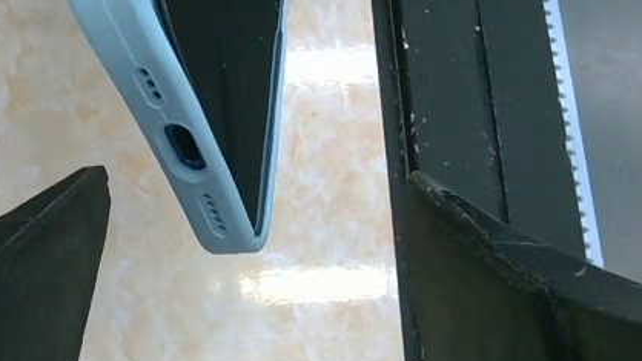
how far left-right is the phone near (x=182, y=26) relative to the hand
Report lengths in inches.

Around 0.4 in to the left.

